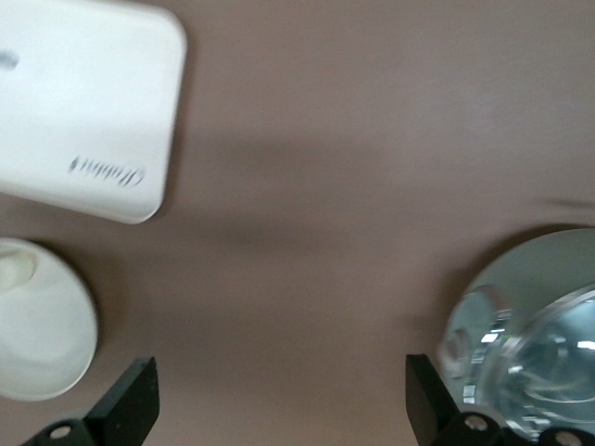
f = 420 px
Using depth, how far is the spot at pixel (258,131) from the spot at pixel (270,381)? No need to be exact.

29 centimetres

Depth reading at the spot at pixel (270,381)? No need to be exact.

50 centimetres

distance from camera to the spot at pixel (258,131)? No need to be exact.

43 centimetres

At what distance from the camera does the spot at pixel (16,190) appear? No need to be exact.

49 centimetres

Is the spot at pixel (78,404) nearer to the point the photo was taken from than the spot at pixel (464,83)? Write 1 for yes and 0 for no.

0

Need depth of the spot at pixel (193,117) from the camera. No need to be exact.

44 centimetres

